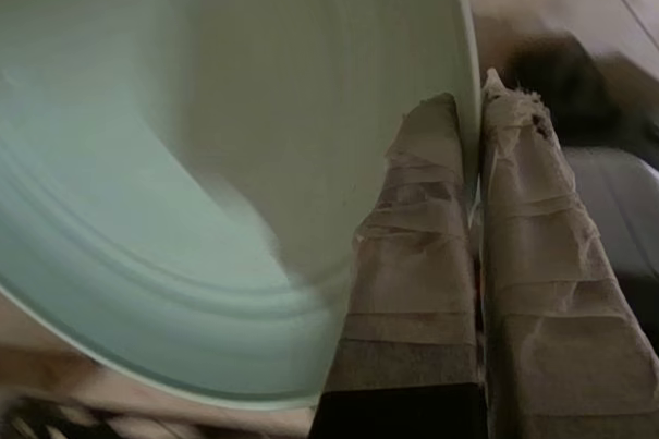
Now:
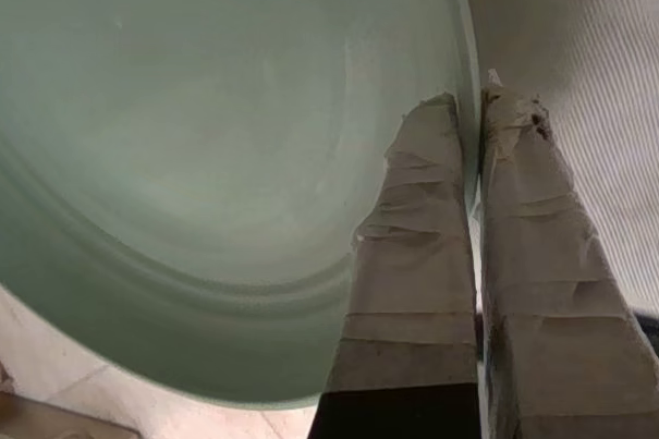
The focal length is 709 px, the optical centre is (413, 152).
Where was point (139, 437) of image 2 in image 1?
[97, 365]
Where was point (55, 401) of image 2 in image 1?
[12, 341]
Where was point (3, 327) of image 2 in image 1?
out of view
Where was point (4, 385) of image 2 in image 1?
out of view
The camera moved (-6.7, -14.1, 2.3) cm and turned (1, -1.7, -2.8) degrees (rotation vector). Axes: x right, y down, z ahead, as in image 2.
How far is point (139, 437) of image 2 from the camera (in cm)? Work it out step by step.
In image 1: (97, 365)
Lens distortion: small
Without the rotation = (97, 365) rotated by (-1, 1.7, 2.8) degrees = (110, 361)
Parallax in y = 361 - 437 = -76 px
Pixels from centre = 361 - 152 = 209 px
Depth = (focal length · move down - pixels from centre · move ahead) / parallax = (709 · (-14.1) - 209 · 2.3) / (-76) = (-9996.9 - 480.7) / (-76) = -10477.6 / (-76) = 137.9 cm
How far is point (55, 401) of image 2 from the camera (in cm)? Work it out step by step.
In image 1: (12, 341)
Lens distortion: small
Without the rotation = (12, 341) rotated by (-1, 1.7, 2.8) degrees = (29, 332)
Parallax in y = 332 - 401 = -69 px
Pixels from centre = 332 - 152 = 180 px
Depth = (focal length · move down - pixels from centre · move ahead) / parallax = (709 · (-14.1) - 180 · 2.3) / (-69) = (-9996.9 - 414) / (-69) = -10410.9 / (-69) = 150.9 cm
